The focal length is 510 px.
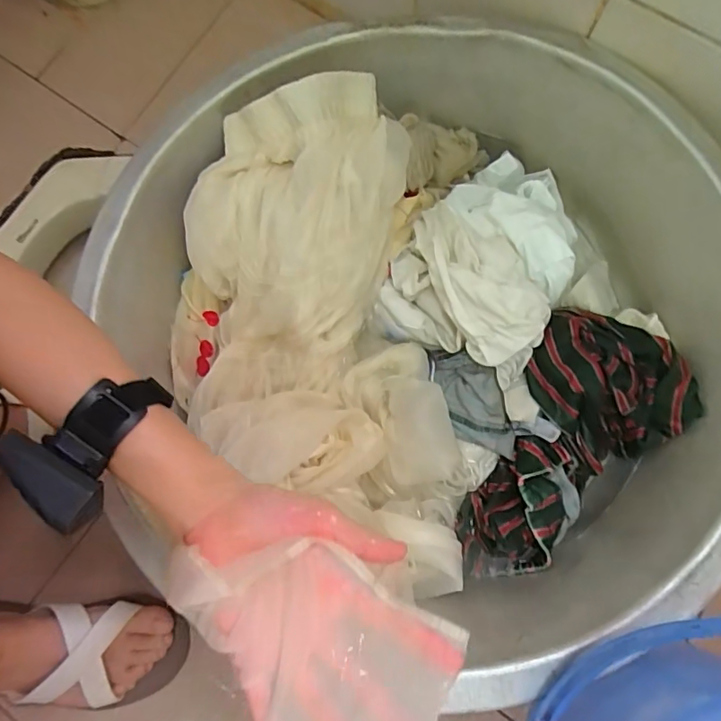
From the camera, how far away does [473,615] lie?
466mm

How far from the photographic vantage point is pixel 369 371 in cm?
55.9

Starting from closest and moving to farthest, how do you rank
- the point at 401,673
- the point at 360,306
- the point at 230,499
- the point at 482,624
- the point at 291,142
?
the point at 401,673 < the point at 230,499 < the point at 482,624 < the point at 291,142 < the point at 360,306

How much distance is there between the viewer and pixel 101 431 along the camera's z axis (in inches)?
12.38

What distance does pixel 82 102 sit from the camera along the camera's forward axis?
2.356ft

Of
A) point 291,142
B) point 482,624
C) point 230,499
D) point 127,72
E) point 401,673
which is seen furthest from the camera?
point 127,72

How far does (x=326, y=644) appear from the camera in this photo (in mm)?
303

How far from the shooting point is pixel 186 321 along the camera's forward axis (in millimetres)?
569

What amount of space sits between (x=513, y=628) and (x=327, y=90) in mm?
515

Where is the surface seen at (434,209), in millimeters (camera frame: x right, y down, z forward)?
(85, -174, 587)

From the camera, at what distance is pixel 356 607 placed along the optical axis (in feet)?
1.017

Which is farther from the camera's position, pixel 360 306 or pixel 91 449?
pixel 360 306

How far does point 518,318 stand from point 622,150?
219 millimetres

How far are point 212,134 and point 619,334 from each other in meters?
0.479

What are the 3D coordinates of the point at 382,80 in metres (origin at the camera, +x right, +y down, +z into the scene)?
(0.025, -0.320, 0.582)

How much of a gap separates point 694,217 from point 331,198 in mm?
358

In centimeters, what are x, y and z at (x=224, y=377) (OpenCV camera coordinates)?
(-14.3, 1.7, 53.6)

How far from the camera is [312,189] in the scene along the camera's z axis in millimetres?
497

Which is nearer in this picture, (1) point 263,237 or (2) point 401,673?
(2) point 401,673

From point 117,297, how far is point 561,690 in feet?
1.704

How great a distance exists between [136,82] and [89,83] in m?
0.068

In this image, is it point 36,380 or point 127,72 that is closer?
point 36,380

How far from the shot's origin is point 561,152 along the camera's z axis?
593mm
